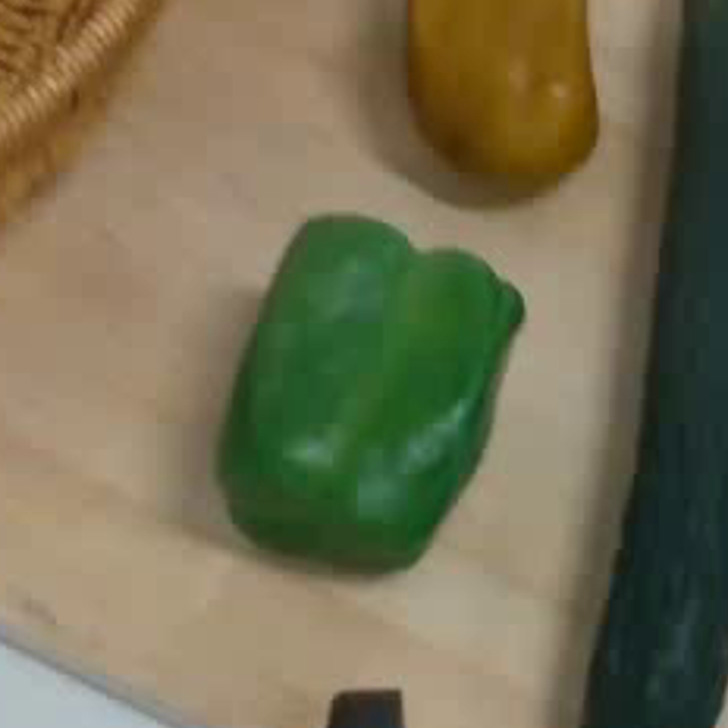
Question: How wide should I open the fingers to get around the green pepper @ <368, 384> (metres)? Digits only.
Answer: 0.064

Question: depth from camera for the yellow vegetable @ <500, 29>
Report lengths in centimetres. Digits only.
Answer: 50.7

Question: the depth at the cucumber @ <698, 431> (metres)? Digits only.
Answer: 0.483

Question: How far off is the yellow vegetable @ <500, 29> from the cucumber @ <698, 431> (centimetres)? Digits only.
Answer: 12.2

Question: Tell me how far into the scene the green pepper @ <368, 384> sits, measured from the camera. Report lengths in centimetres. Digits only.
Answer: 45.2

